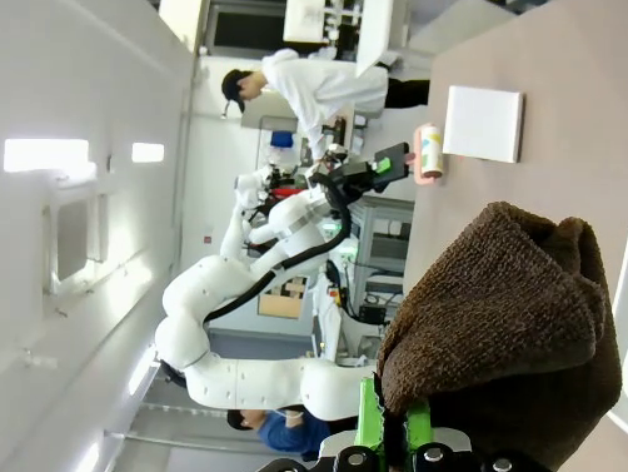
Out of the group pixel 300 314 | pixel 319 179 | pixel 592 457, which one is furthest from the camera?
pixel 300 314

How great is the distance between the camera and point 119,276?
142.98 inches

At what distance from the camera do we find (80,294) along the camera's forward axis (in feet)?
9.569

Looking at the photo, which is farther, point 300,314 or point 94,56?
point 300,314

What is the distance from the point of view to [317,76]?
7.250 ft

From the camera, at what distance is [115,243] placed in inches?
137.78

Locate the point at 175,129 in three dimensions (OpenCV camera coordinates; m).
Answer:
(-1.561, -1.229, 4.960)

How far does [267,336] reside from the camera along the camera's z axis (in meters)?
5.251

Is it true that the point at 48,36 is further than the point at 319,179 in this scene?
Yes

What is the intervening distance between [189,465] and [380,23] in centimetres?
341.5

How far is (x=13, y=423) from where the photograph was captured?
1.959 meters

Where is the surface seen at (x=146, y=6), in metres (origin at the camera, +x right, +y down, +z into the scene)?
(-1.454, -2.057, 3.531)

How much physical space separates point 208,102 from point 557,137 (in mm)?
5453

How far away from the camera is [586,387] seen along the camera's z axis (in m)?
0.125

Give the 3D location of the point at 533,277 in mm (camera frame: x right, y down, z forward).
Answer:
(60, 10, 114)

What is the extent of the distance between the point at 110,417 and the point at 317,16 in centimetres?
436.1

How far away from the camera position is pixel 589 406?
4.92 inches

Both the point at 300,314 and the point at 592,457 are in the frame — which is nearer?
the point at 592,457

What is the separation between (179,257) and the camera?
213.56 inches

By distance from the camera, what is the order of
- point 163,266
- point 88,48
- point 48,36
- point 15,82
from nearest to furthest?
point 15,82, point 48,36, point 88,48, point 163,266

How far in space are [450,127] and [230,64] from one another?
541.0 cm

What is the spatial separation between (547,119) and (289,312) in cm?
290.9

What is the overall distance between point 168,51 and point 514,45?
14.547 feet
